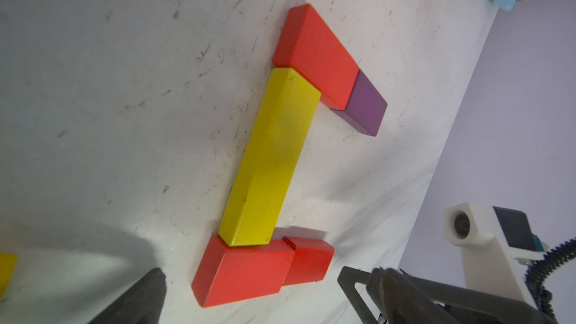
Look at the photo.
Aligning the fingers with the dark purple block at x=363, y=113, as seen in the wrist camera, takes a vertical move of 4 cm up.
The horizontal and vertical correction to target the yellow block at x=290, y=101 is 1 cm right and 6 cm up.
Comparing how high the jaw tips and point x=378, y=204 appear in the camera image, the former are lower.
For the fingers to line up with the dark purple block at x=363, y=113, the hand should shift 7 cm right.
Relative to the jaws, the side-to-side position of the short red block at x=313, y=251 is 3 cm right.
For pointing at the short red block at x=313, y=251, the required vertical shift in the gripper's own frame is down.
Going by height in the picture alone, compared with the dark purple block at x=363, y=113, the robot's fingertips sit lower.
